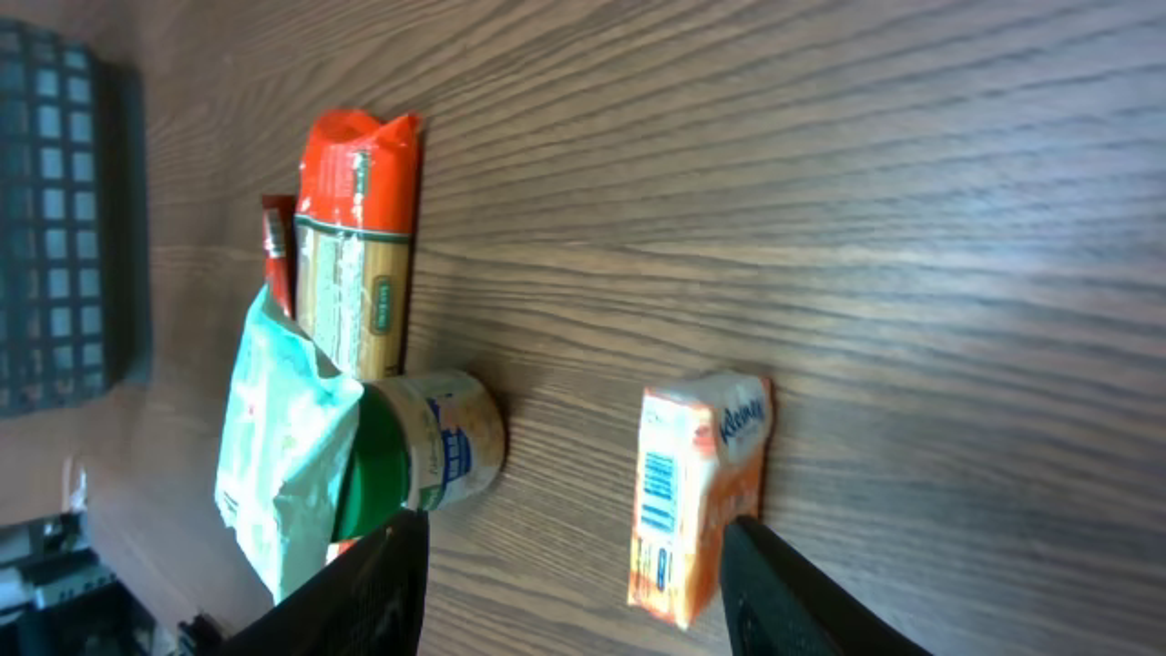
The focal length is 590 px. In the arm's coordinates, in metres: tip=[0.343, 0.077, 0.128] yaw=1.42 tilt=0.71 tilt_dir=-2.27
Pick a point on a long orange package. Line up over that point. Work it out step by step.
Long orange package: at (705, 420)
Going straight down, the gripper lands at: (813, 403)
Gap right in the picture ~ -0.017 m
Gap up in the picture ~ 0.001 m
Picture right, in the arm's axes = (cos(yaw), sin(yaw)) = (cos(1.42), sin(1.42)) = (0.150, 0.989)
Picture up, in the arm's axes = (-sin(yaw), cos(yaw)) = (-0.989, 0.150)
Move = gap right * picture right + gap up * picture up = -0.017 * (0.150, 0.989) + 0.001 * (-0.989, 0.150) = (-0.004, -0.017) m
New position = tip + move = (0.343, 0.077) + (-0.004, -0.017) = (0.339, 0.060) m
Distance to move = sqrt((-0.004)**2 + (-0.017)**2) = 0.017 m
Lined up before the move (within 0.02 m)? 0.017 < 0.02, so yes
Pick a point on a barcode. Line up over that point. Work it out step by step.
Barcode: at (658, 509)
Going straight down, the gripper lands at: (813, 403)
Gap right in the picture ~ -0.032 m
Gap up in the picture ~ -0.029 m
Picture right, in the arm's axes = (cos(yaw), sin(yaw)) = (cos(1.42), sin(1.42)) = (0.150, 0.989)
Picture up, in the arm's axes = (-sin(yaw), cos(yaw)) = (-0.989, 0.150)
Move = gap right * picture right + gap up * picture up = -0.032 * (0.150, 0.989) + (-0.029) * (-0.989, 0.150) = (0.024, -0.036) m
New position = tip + move = (0.343, 0.077) + (0.024, -0.036) = (0.367, 0.041) m
Distance to move = sqrt(0.024**2 + (-0.036)**2) = 0.043 m
Lined up before the move (within 0.02 m)? 0.043 >= 0.02, so no
